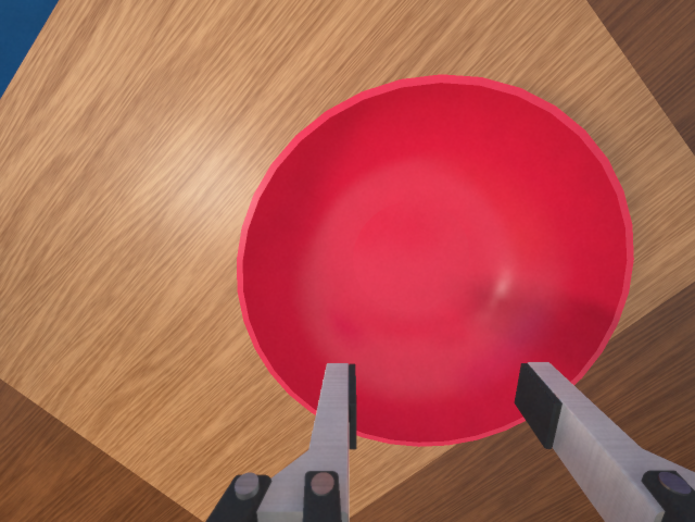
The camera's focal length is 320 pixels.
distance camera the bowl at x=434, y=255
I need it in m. Looks like 0.206 metres.
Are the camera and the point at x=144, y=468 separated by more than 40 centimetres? nope
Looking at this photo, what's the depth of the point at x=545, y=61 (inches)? 7.0 inches, roughly.
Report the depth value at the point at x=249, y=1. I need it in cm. Maybe 17.5 centimetres.
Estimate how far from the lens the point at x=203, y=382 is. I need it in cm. About 24.6 centimetres from the camera.
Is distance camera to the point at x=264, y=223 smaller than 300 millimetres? yep
